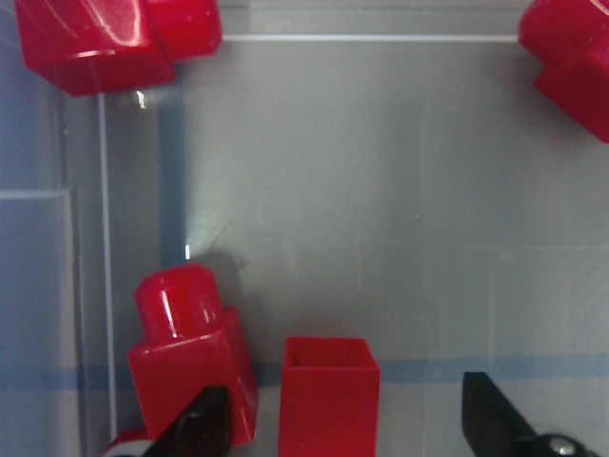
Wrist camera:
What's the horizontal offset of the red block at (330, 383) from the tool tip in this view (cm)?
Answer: left: 0.5
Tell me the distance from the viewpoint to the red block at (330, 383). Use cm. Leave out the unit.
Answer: 13.7
